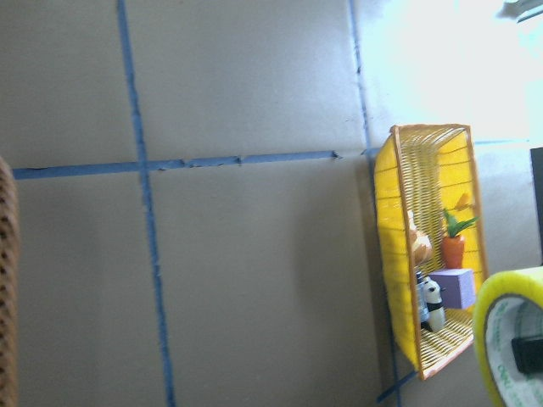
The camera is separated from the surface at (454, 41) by 761mm.
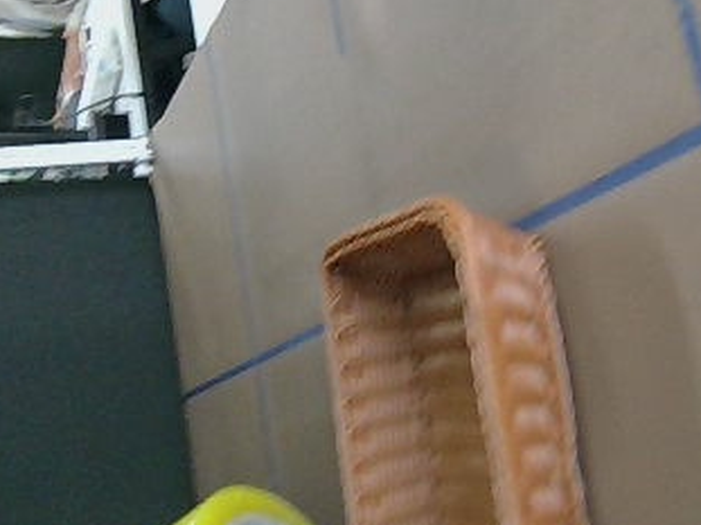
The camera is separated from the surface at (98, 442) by 1536mm.
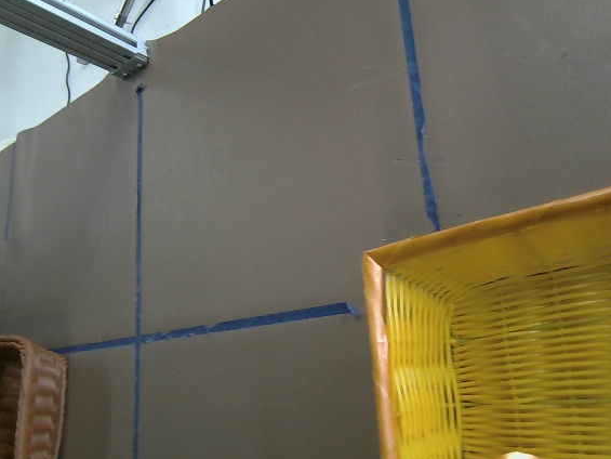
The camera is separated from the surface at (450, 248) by 323mm.
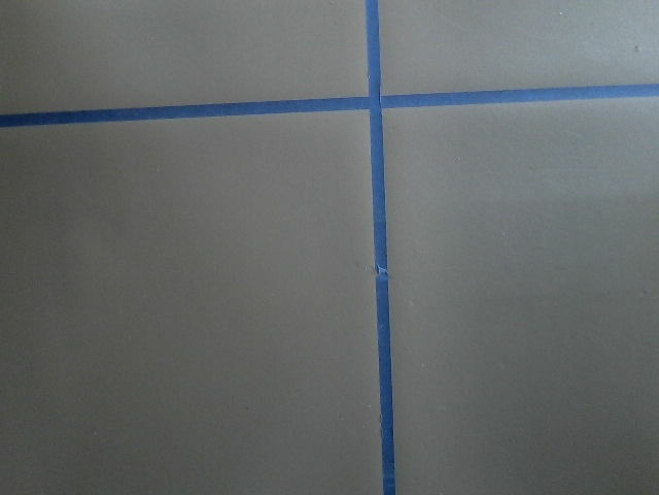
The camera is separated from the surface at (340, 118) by 380mm.
